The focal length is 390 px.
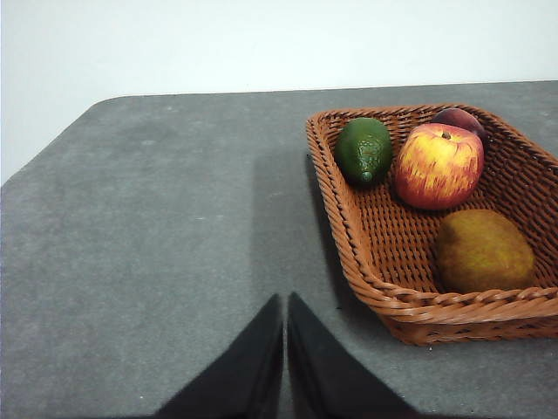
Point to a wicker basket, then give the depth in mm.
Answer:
(359, 253), 226 mm

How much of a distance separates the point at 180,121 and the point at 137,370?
1.365ft

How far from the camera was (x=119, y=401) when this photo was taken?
22.0 cm

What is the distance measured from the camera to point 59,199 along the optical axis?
40.0cm

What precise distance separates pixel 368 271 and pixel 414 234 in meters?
0.13

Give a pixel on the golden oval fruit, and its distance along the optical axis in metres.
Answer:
[485,251], 0.242 metres

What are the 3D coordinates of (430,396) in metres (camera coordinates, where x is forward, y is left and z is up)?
(0.220, -0.080, -0.103)

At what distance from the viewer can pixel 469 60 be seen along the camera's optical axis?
68.1 cm

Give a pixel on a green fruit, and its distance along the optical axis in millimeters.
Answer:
(364,150), 361 millimeters

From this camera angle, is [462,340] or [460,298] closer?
[460,298]

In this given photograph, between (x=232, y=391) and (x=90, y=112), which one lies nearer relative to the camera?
(x=232, y=391)

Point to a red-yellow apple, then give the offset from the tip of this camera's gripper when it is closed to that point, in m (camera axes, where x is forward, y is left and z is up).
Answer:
[438,166], offset (0.191, -0.119, 0.064)

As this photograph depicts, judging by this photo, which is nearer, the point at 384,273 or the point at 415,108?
the point at 384,273

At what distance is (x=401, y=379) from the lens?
229mm

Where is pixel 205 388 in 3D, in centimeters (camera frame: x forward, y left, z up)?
(7.4, 1.5, -3.3)

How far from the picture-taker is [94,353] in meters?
0.25

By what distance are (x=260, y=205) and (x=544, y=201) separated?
0.24 meters

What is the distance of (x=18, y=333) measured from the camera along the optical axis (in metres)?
0.26

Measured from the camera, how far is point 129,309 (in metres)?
0.28

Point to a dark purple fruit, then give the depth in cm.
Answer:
(458, 118), 37.1 cm

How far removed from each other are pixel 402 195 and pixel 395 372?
0.531 ft

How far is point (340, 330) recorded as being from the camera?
25.7 centimetres
